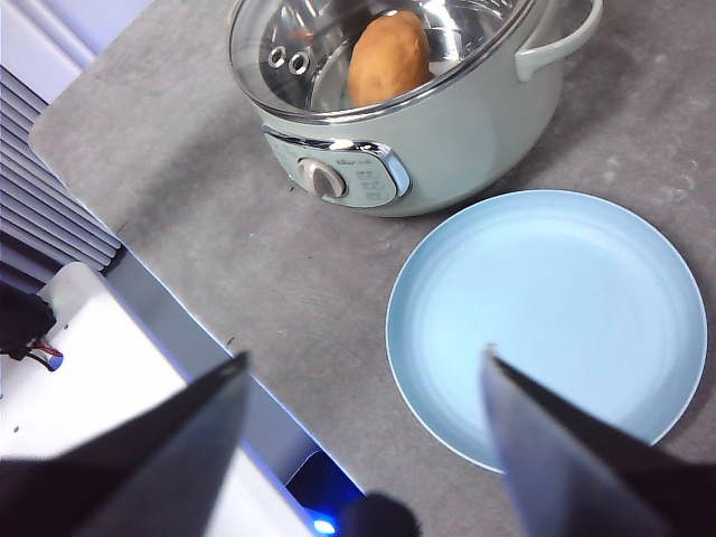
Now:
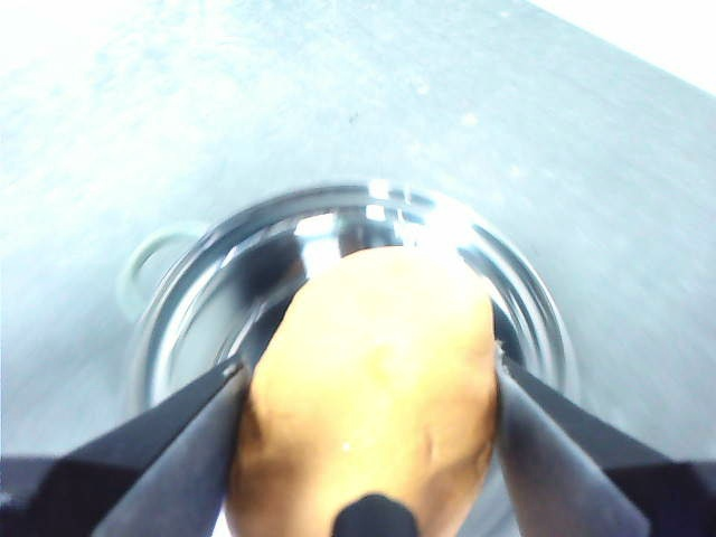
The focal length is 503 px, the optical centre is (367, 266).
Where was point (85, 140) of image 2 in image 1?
[206, 23]
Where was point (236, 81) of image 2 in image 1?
out of view
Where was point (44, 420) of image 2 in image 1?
[206, 180]
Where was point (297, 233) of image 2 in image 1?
out of view
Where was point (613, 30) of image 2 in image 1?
out of view
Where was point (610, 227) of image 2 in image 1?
out of view
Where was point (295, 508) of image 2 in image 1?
out of view
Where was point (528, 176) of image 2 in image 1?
out of view
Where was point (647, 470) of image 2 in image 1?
on the gripper
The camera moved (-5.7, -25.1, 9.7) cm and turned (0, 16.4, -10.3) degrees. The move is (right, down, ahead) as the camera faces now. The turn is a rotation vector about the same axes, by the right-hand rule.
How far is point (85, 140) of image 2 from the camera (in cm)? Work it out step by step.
Same point in image 1: (206, 23)
Lens distortion: small
Corrected for the turn = (206, 23) rotated by (0, -16.4, 10.3) degrees = (83, -52)
Parallax in y = -52 − 140 = -192 px
Pixels from centre = -52 − 266 = -318 px
Depth = (focal length × move down − pixels from centre × move ahead) ÷ parallax = (503 × (-25.1) − (-318) × 9.7) ÷ (-192) = (-12625.3 − (-3084.6)) ÷ (-192) = -9540.7 ÷ (-192) = 49.7 cm
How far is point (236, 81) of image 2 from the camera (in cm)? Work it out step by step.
Same point in image 1: out of view, so can't triangulate
Depth by eye ≈ 53.6 cm
